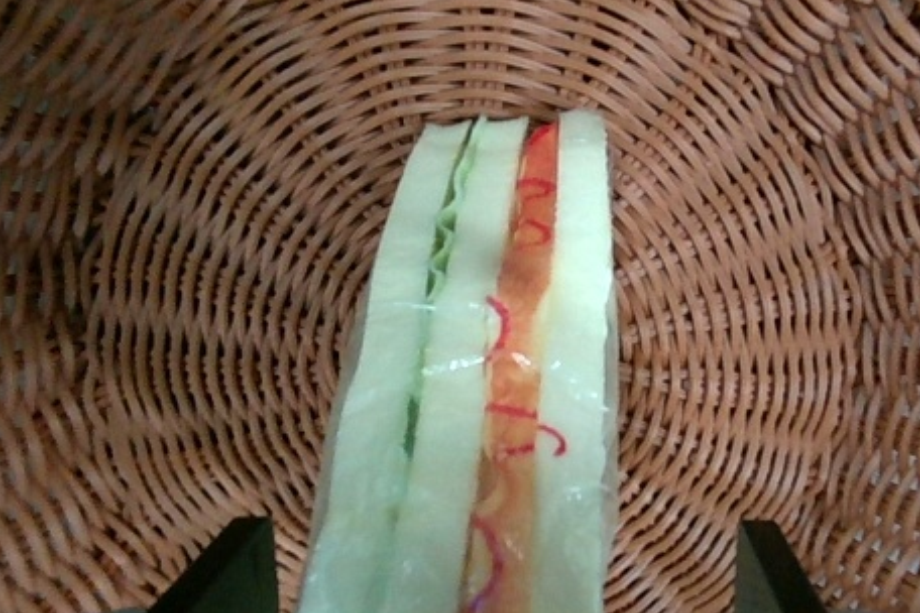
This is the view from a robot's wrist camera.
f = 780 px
If the basket weave near x=828, y=190 and the sandwich near x=475, y=452 swapped places, which one would move rightward in the picture, the basket weave near x=828, y=190 or the sandwich near x=475, y=452?
the sandwich
Suppose the robot spins its wrist half a turn around the camera's viewing axis. Would the sandwich near x=475, y=452 then appear left or right of the basket weave near x=828, y=190?
right
